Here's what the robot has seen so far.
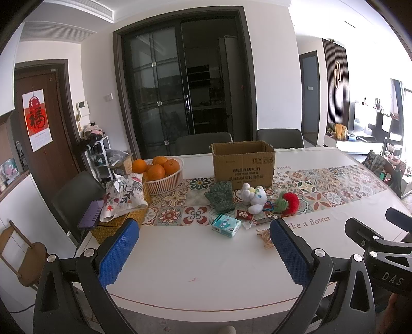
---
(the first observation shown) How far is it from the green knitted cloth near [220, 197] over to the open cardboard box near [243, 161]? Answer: 0.15 m
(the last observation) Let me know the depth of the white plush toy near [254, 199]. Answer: 0.48 m
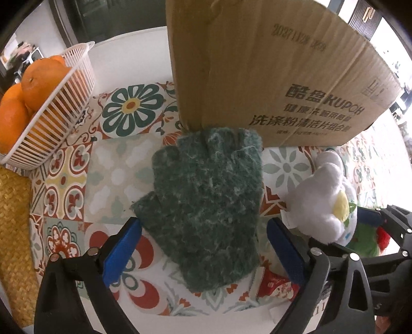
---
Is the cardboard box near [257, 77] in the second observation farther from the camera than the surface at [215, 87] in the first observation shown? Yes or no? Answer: no
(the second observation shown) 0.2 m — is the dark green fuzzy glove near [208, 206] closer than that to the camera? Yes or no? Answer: yes
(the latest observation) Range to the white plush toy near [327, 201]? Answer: 0.09 m
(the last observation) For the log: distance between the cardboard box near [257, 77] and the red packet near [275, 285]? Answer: 0.16 m
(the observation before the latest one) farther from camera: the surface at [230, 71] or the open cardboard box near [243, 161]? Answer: the surface at [230, 71]
